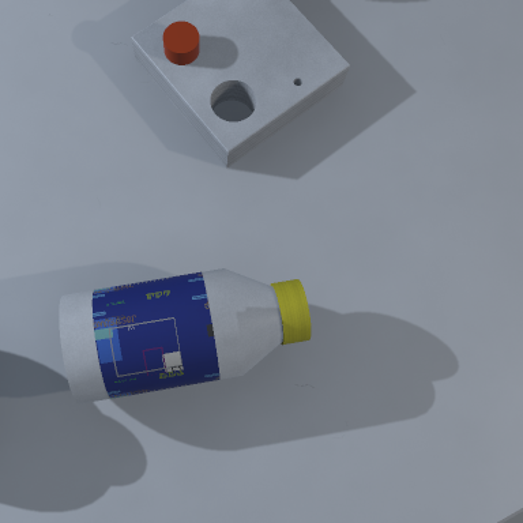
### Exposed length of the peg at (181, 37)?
1.1 cm.

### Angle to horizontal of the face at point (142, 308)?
20°.

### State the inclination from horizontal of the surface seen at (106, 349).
15°.

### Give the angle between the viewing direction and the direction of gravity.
16°.

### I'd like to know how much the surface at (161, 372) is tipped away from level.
51°.

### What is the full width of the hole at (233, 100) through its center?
2.5 cm.

